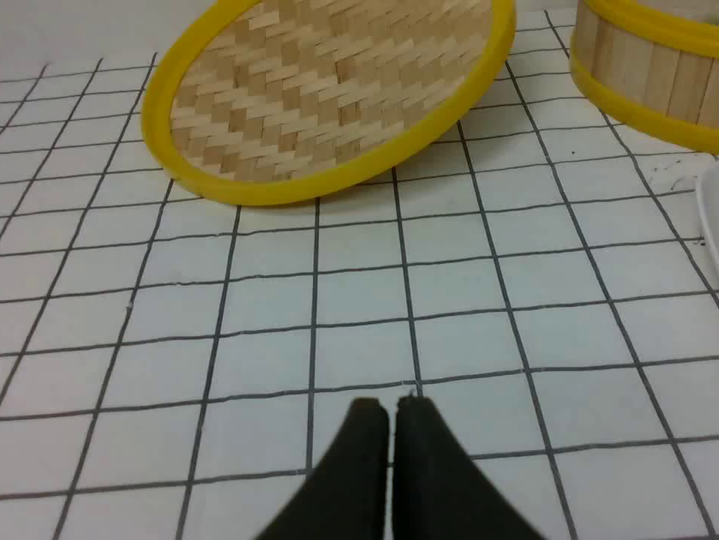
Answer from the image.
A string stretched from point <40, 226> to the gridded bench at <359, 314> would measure 0.211 m.
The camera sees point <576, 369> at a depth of 0.293 m.
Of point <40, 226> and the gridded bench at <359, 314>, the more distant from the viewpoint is point <40, 226>.
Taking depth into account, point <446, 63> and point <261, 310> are 0.197 m apart.
